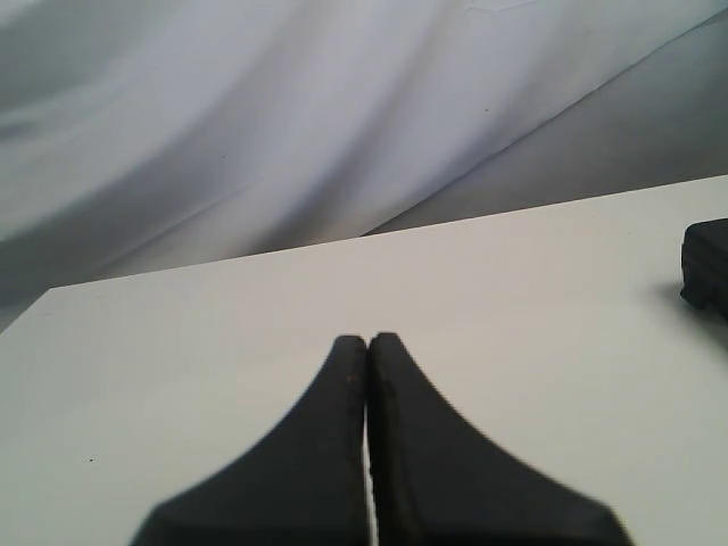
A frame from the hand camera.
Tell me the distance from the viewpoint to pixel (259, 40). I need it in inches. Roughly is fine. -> Around 34 in.
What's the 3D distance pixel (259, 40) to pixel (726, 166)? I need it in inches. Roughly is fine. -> 32 in
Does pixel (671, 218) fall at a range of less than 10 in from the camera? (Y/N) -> N
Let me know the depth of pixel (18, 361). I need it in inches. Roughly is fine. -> The camera is 24 in from pixel (18, 361).
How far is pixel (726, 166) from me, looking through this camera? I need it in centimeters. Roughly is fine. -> It's about 97 cm away.
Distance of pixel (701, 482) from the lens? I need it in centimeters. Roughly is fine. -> 31 cm or so.
